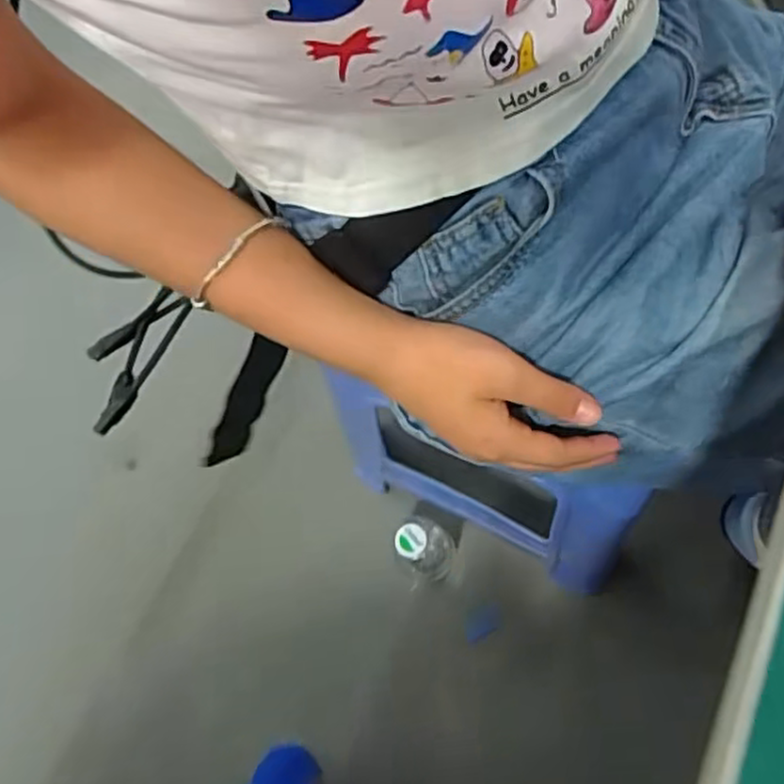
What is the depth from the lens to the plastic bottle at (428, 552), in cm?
81.8
